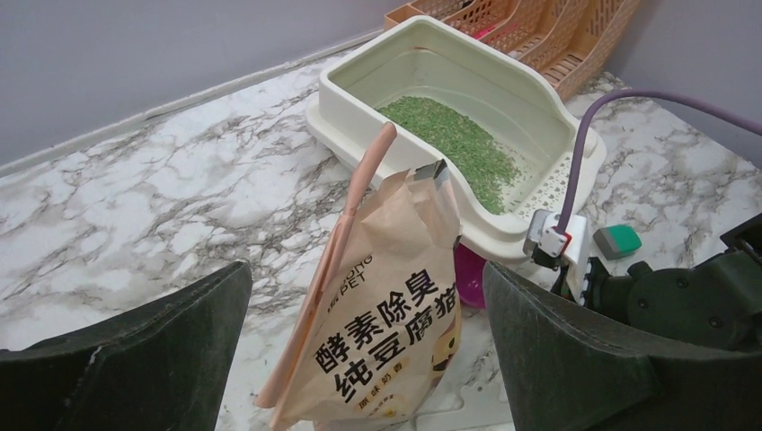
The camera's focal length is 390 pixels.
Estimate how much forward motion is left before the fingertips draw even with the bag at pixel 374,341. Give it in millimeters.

30

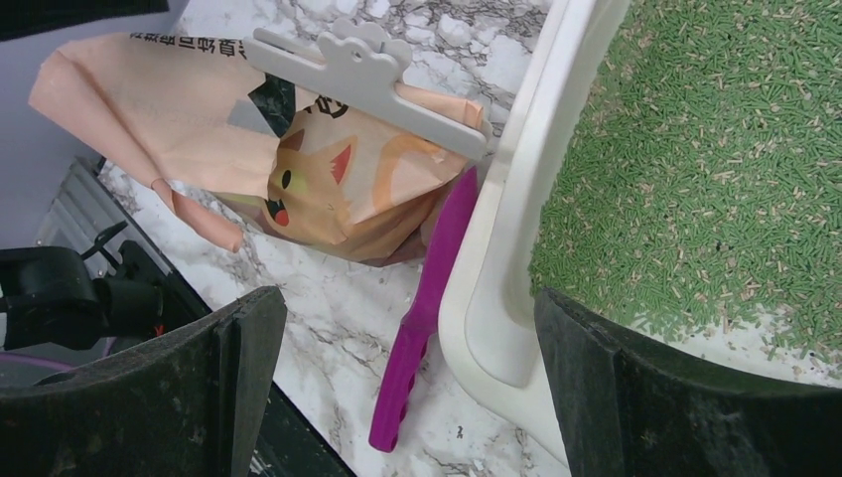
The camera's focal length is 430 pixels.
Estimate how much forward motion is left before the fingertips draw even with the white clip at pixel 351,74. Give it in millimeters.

128

